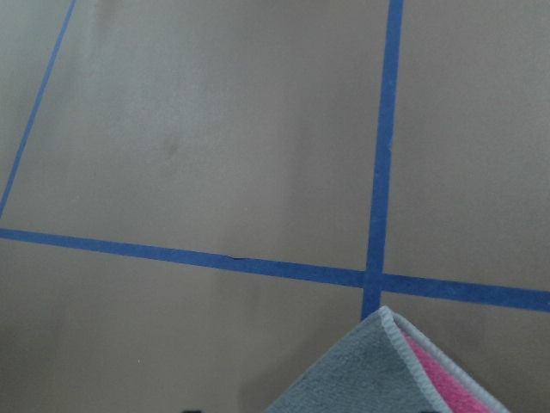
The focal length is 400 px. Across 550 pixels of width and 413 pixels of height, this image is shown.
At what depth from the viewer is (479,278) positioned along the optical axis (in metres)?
0.206

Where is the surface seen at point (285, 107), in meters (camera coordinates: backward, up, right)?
(-0.295, 0.073, 0.008)

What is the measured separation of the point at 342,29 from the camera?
29.3cm

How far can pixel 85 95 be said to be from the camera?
0.412 meters

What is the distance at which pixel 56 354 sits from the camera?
32.3 centimetres

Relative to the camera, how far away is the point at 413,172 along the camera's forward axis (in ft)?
0.782

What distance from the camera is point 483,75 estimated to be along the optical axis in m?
0.237

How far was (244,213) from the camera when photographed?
283mm

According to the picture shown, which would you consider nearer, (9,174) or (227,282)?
(227,282)

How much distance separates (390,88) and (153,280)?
21.9cm

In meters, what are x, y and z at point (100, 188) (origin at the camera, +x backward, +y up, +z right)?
(-0.359, 0.015, -0.159)

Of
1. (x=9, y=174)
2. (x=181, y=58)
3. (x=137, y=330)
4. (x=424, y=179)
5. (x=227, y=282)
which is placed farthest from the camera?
(x=9, y=174)

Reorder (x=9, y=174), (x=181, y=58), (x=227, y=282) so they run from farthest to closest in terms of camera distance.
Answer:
(x=9, y=174), (x=181, y=58), (x=227, y=282)

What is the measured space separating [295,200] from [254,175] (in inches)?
1.56

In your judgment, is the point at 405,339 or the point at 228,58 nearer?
the point at 405,339

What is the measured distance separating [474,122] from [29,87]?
481mm

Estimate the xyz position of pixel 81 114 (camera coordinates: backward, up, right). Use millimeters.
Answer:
(-406, 92, -199)

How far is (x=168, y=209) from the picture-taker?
315 millimetres

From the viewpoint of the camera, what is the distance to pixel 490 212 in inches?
8.41

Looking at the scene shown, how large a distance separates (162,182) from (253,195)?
0.294 ft

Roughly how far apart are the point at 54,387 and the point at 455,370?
29.7 cm

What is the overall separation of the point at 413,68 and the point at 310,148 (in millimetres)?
84

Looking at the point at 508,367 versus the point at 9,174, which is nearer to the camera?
the point at 508,367
